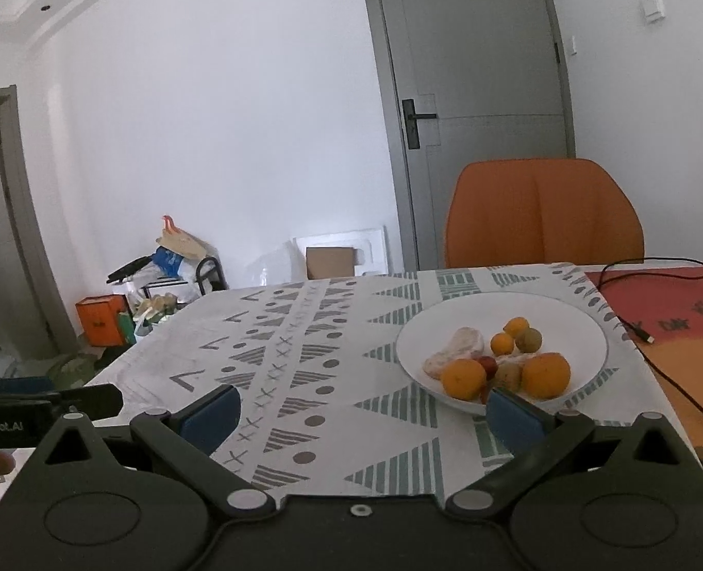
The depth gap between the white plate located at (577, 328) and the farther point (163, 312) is 148.3 centimeters.
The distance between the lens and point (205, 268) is 190.3 centimeters.
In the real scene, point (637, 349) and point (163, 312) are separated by 197.0 centimeters, point to point.
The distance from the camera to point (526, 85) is 142.6 centimeters.
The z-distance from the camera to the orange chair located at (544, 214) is 78.5 centimeters.
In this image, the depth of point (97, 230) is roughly 209.9 centimeters.
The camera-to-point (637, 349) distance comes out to 29.7 centimeters.
